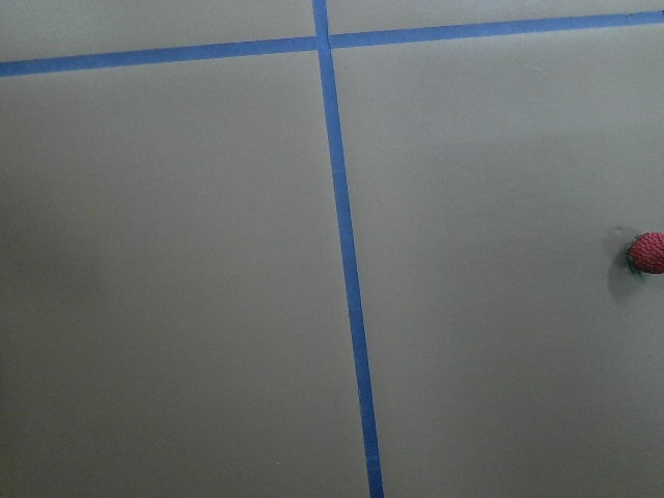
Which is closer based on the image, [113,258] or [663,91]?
[113,258]

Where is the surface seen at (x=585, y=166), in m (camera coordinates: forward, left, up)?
(0.358, -0.188, 0.063)

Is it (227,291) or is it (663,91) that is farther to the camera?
(663,91)

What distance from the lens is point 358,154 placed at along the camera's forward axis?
34.3 cm

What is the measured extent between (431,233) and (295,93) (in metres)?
0.139

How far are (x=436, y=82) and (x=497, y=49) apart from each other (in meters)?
0.053

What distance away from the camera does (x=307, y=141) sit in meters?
0.341

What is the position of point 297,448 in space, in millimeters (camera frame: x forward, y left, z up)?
(338, 25, -138)

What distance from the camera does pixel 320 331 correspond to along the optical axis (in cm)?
34.0

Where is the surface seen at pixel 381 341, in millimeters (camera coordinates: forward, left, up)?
(343, -35, -64)

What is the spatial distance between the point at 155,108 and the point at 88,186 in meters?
0.070

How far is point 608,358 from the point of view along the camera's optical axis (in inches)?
14.07

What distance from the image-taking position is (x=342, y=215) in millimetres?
342

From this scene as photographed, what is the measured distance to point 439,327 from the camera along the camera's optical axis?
1.138 feet

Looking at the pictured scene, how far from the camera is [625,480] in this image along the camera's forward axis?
1.172ft

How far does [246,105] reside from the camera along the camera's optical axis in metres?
0.337

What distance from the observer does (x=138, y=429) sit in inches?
12.95

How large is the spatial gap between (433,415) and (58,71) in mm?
353

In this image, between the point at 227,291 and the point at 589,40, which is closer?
the point at 227,291

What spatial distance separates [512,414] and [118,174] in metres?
0.326

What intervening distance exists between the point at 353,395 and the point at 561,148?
0.236 m
